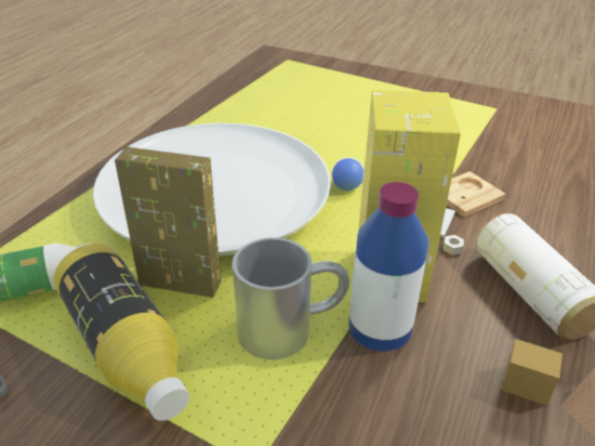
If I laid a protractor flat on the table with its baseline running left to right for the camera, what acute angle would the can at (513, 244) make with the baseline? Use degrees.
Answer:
69 deg
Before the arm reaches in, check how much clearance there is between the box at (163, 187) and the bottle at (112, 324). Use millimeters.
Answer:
10 millimetres
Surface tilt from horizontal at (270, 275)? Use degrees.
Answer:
90 deg
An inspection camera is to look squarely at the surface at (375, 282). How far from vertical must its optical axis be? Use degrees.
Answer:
90 deg
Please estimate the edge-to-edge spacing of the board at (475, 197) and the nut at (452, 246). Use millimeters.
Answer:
50 millimetres
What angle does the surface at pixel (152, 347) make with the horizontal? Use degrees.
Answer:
31 deg
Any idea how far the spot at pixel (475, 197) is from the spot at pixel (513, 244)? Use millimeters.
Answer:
141 millimetres
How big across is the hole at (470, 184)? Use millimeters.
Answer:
29 millimetres
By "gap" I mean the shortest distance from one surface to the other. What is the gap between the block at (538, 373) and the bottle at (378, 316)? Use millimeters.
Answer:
84 millimetres
